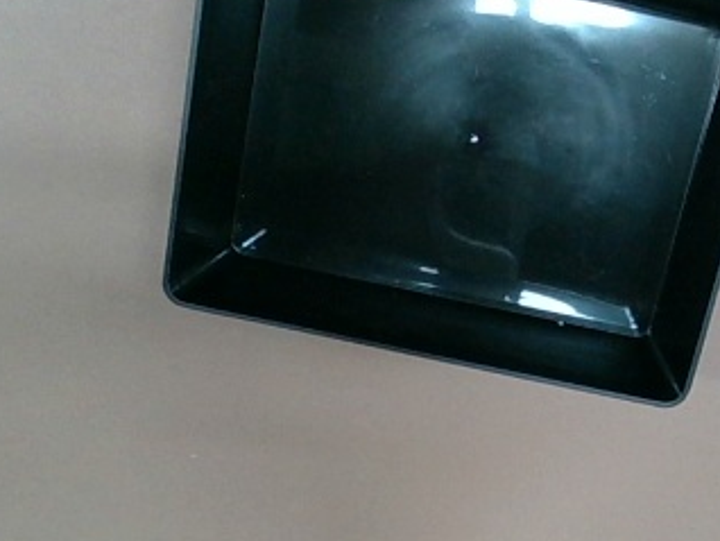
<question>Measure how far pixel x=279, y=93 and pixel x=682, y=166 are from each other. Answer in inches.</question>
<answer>around 10.7 in</answer>
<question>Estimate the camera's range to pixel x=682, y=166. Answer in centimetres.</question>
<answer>around 56.3 cm</answer>
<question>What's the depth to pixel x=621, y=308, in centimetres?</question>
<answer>around 59.2 cm</answer>
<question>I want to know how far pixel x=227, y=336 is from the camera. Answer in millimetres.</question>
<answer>around 648 mm</answer>
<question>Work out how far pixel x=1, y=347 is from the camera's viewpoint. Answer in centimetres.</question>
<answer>around 67.8 cm</answer>
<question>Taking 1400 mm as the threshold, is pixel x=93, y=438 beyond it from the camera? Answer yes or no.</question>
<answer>no</answer>
